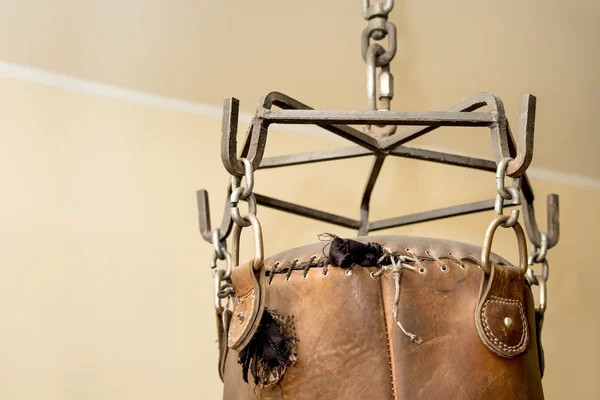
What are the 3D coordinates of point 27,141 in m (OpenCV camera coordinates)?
(-0.56, -0.12, 1.40)

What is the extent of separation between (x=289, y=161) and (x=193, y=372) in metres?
0.55

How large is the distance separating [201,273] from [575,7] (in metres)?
1.19

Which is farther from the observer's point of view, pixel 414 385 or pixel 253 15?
pixel 253 15

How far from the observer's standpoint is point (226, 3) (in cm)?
158

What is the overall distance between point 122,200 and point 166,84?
0.29 metres

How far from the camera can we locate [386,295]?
32.4 inches

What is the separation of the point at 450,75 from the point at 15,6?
106 centimetres

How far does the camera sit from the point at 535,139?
6.26 feet

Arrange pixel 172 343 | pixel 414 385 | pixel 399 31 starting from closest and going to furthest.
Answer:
pixel 414 385 < pixel 172 343 < pixel 399 31

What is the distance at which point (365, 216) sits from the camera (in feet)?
4.79

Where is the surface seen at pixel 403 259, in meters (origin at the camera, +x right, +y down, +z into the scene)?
(0.13, 0.07, 0.84)

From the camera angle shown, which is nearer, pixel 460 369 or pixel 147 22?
pixel 460 369

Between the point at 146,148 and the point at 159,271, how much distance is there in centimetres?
28

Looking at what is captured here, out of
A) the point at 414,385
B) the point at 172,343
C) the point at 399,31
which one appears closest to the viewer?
the point at 414,385

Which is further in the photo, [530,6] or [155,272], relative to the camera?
[530,6]

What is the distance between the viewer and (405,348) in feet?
2.64

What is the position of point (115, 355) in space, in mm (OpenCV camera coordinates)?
(-375, 316, 1397)

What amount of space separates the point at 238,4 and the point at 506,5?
695 millimetres

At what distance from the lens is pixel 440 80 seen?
182 cm

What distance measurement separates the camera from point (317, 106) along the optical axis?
1.73 meters

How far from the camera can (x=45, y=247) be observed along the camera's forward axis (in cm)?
138

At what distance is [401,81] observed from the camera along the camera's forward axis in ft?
5.87
